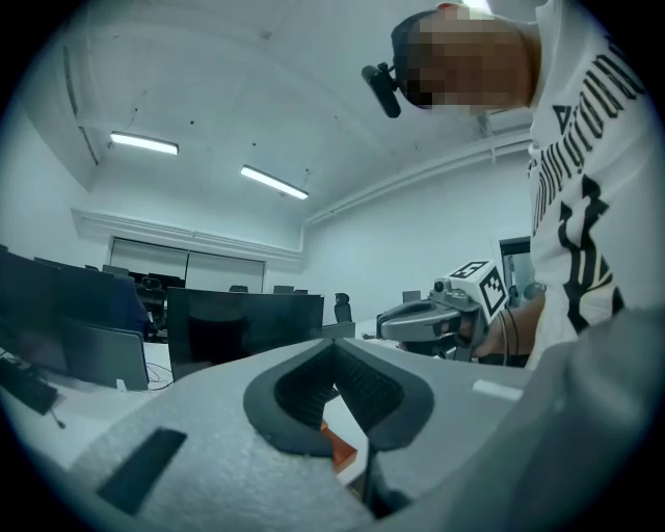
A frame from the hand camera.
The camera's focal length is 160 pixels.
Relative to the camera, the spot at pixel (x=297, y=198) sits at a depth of 3.7 metres.
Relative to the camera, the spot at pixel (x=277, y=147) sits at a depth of 2.2 metres.
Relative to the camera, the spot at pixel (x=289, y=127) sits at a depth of 1.9 metres.
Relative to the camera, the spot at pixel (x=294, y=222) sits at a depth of 4.3 metres.
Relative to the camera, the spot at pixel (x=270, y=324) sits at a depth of 0.6 metres.
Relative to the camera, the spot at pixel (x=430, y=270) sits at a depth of 2.1 metres.
